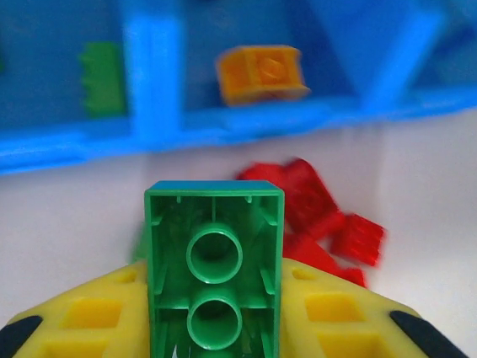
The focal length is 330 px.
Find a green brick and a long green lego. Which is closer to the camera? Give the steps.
Green brick: pixel (103, 80), depth: about 20.8 cm
Long green lego: pixel (215, 232), depth: about 7.4 cm
Comparison: 7.4 < 20.8
Answer: long green lego
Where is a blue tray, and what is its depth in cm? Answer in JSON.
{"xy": [386, 38], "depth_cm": 19.4}
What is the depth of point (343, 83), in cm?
23.3
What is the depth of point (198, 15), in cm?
27.3
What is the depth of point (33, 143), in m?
0.17
